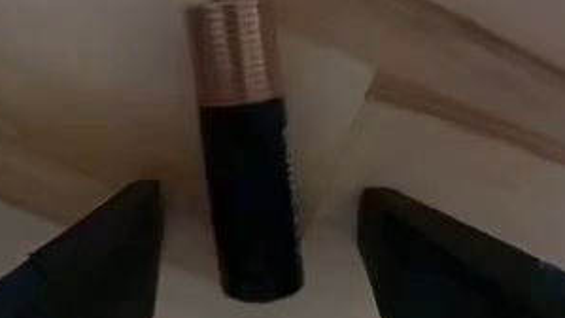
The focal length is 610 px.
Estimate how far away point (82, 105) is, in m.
0.105
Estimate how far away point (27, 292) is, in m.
0.066
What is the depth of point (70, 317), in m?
0.061
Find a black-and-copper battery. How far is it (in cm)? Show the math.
Pixel: (233, 36)
Edges: (205, 152), (285, 142)
Apparent size = sqrt((285 - 205)^2 + (152 - 142)^2) = 81 px
Actual size ≈ 1.3 cm
Distance from the camera = focal length * actual size / apparent size = 610 * 1.3 / 81 = 9.8 cm
